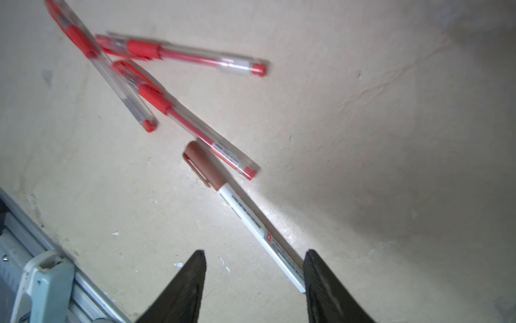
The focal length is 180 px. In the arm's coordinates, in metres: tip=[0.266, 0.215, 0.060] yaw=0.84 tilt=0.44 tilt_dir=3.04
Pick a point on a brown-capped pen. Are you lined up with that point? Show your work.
Brown-capped pen: at (243, 212)
Spot straight below the gripper: (273, 221)
Offset right in the image ≈ -0.023 m
Offset up in the image ≈ 0.006 m
Image right, in the arm's axes = (cos(yaw), sin(yaw)) = (cos(0.84), sin(0.84)) = (0.667, 0.745)
Image up, in the arm's axes = (-sin(yaw), cos(yaw)) = (-0.745, 0.667)
Move = offset right × image right + offset up × image up = -0.023 × (0.667, 0.745) + 0.006 × (-0.745, 0.667) = (-0.020, -0.013) m
Goal = tip + move = (0.266, 0.215) + (-0.020, -0.013) = (0.246, 0.202) m
Distance to move = √((-0.020)² + (-0.013)²) = 0.024 m
Lined up (within 0.02 m)? 0.024 ≥ 0.02, so no
